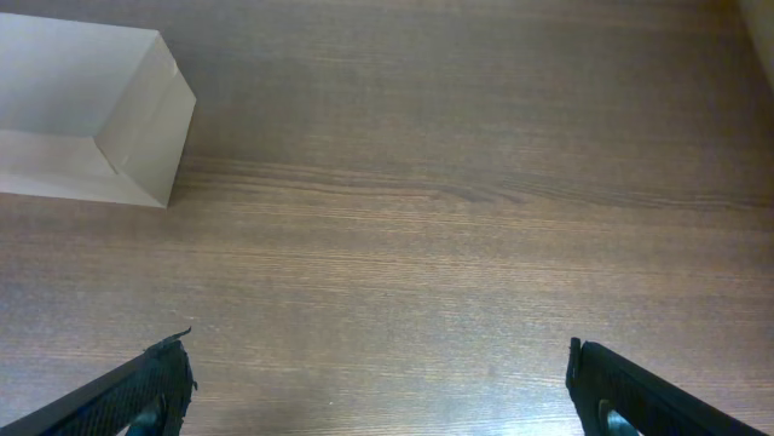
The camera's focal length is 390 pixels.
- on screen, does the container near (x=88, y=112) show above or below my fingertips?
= above
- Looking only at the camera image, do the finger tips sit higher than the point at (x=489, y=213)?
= no
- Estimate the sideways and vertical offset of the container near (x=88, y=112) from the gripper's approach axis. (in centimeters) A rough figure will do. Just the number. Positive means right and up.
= [-22, 2]
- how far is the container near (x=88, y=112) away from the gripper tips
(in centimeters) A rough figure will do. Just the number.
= 32
